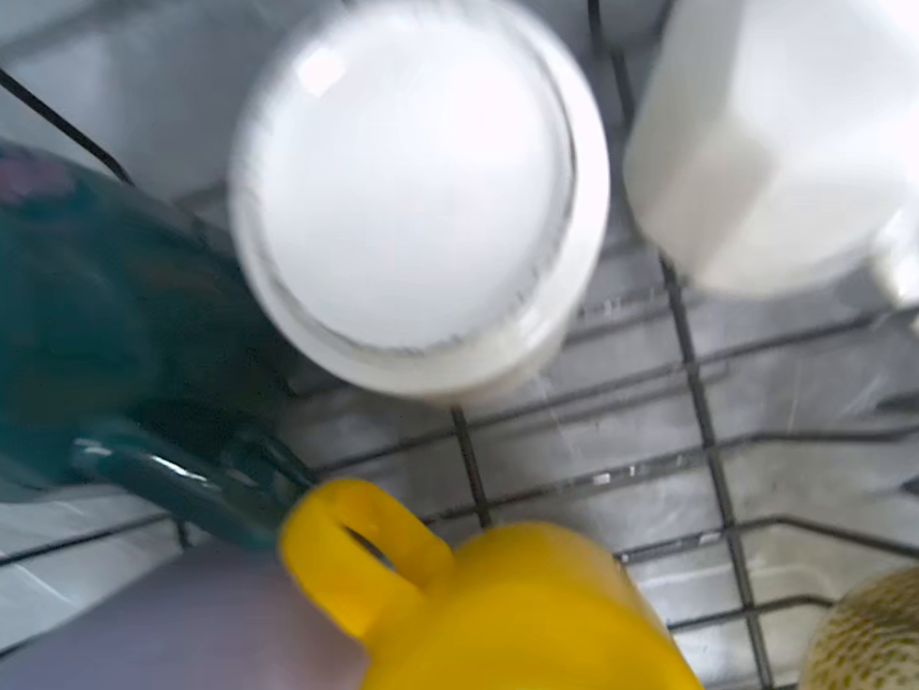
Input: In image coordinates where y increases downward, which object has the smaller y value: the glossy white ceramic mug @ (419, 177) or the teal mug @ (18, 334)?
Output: the glossy white ceramic mug
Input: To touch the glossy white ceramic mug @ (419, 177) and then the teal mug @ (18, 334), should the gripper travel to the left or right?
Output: left
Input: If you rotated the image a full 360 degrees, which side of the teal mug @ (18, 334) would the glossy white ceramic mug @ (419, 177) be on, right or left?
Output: right
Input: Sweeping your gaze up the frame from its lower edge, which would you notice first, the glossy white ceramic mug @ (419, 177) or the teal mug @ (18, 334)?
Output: the teal mug
